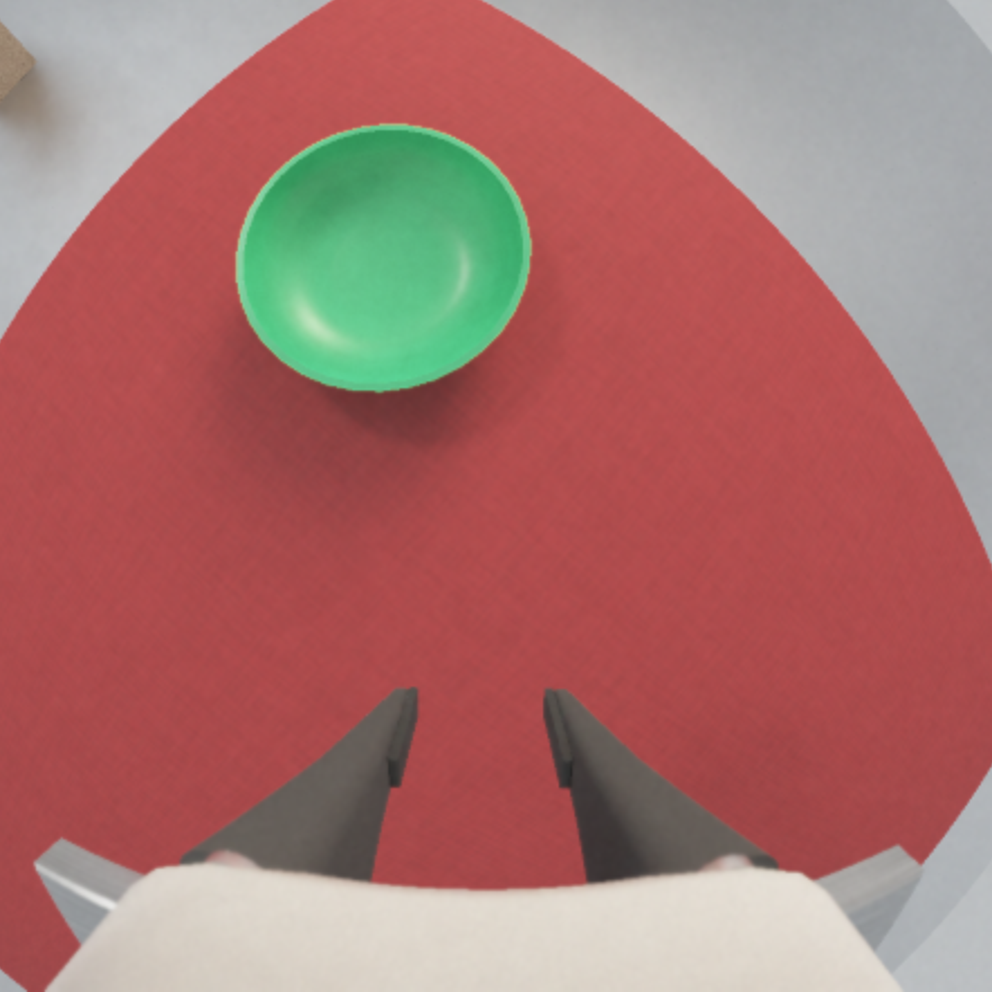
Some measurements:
Q: fingertips to the bowl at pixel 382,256, forward component along the tool axis only?
A: 11.5 cm.
Q: fingertips to the spot at pixel 198,687, forward component along the tool axis only?
A: 10.8 cm.
Q: fingertips to the spot at pixel 842,728, forward component along the tool axis only?
A: 14.5 cm.
Q: fingertips to the spot at pixel 512,582, forward component along the tool axis only?
A: 12.4 cm.
Q: how far to strafe and how far to raise or lower to aim at the bowl
A: Left by 4.4 cm, up by 13.7 cm.
Q: Which direction, left or right, aligns the end effector with the spot at pixel 842,728?
A: Right.
Q: Self-check: in my camera frame, up or down to aim at the spot at pixel 842,728?
A: Down.
